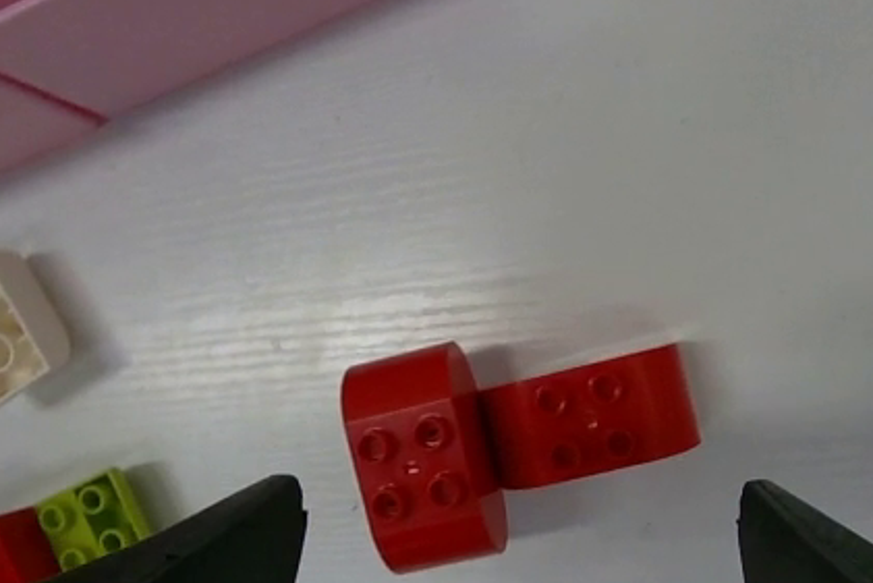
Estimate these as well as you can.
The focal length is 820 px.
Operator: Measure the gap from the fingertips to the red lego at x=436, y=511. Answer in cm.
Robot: roughly 7.4 cm
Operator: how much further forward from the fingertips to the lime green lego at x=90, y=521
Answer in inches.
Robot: roughly 2.3 in
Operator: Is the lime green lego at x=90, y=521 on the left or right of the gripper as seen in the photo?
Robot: left
